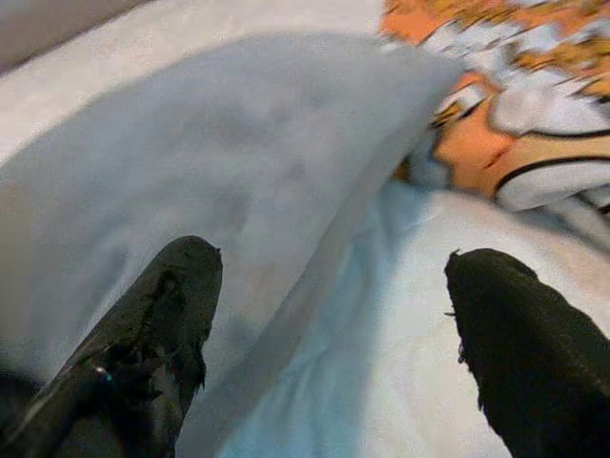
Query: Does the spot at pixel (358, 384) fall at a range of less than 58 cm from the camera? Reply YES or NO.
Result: YES
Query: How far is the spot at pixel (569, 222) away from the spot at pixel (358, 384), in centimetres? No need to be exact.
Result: Somewhere around 21 cm.
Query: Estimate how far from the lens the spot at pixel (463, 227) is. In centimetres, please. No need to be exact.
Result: 33 cm, roughly.
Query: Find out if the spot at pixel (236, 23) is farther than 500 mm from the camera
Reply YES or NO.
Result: YES
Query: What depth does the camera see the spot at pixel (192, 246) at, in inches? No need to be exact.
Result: Around 4 in.
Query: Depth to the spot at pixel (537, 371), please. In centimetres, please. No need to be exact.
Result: Depth: 7 cm.
